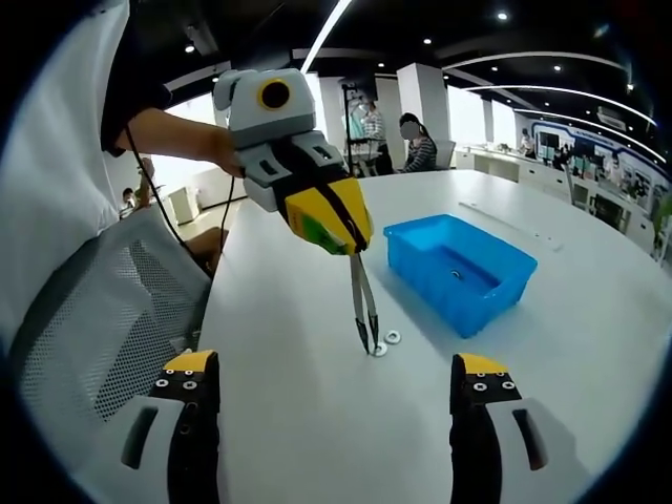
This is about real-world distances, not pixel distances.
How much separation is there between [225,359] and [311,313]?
0.104 m

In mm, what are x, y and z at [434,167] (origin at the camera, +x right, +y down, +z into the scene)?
(975, -894, 1959)

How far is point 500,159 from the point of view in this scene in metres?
2.295

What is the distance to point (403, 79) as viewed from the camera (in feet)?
10.859

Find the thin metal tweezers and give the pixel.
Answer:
(362, 295)

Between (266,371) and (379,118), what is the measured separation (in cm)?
277.2

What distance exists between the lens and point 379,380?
153 millimetres

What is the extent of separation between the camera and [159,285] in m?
0.215

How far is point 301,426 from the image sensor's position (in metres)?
0.122

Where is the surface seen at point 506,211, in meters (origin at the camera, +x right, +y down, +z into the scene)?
(0.434, -0.115, 0.440)

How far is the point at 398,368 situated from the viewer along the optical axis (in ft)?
0.527

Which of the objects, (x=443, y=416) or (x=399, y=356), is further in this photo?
(x=399, y=356)

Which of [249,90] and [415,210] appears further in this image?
[415,210]

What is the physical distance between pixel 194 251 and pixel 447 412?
3.043ft

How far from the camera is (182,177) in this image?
3.545 metres

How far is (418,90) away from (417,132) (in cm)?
248.7

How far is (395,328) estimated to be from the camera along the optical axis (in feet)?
0.657

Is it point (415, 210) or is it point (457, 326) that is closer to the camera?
point (457, 326)
